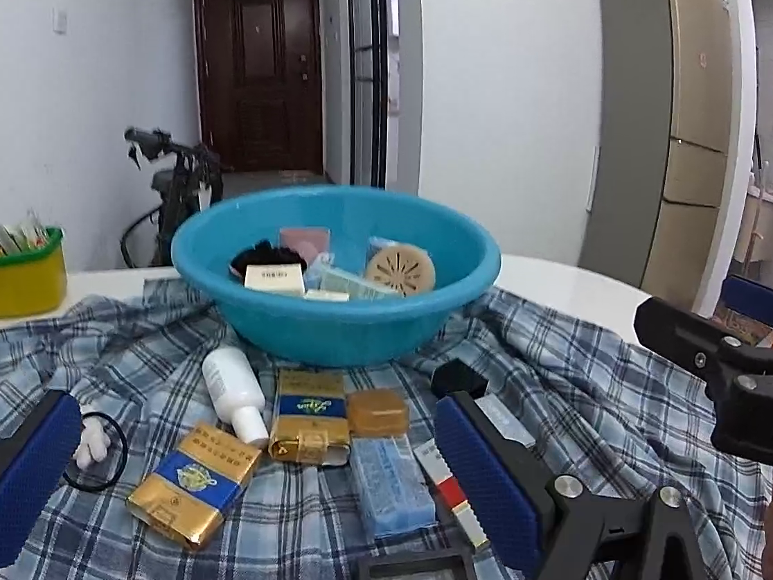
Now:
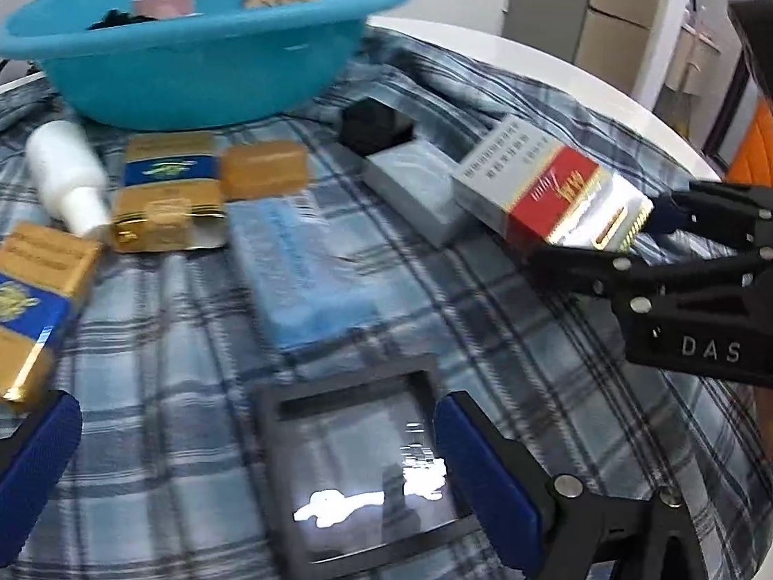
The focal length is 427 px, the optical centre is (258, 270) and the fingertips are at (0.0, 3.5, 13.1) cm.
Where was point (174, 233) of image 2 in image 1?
[315, 453]
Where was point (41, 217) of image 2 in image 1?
[212, 417]
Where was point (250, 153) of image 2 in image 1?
[371, 405]
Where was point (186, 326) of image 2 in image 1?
[317, 515]
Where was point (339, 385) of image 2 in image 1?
[406, 559]
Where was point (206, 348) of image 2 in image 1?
[327, 530]
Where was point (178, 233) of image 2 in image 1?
[317, 454]
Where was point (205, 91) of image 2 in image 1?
[342, 346]
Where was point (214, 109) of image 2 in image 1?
[343, 355]
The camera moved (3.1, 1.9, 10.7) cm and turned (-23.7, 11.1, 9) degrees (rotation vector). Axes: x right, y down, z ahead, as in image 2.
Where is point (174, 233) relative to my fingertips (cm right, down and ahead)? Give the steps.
Same point in image 1: (315, 453)
Lens distortion: too large to triangulate
Estimated depth ≈ 19.4 cm
Right of the camera = (x − centre x) × depth ÷ focal length = (174 − 258) × 19.4 ÷ 427 = -3.8 cm
Down from the camera = (y − centre y) × depth ÷ focal length = (233 − 270) × 19.4 ÷ 427 = -1.7 cm
Offset = (right, down, depth) − fingertips = (-3.8, -1.7, 19.4) − (0.0, 3.5, 13.1) = (-3.8, -5.2, 6.3) cm
Is that point where the fingertips would close? no
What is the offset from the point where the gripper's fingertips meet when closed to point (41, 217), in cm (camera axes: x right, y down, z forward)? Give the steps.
Same point in image 1: (212, 417)
Lens distortion: too large to triangulate
Estimated depth ≈ 21.8 cm
Right of the camera ≈ -12.3 cm
Down from the camera ≈ -3.0 cm
Offset = (right, down, depth) − fingertips = (-12.3, -3.0, 21.8) − (0.0, 3.5, 13.1) = (-12.3, -6.5, 8.7) cm
Is that point where the fingertips would close? no
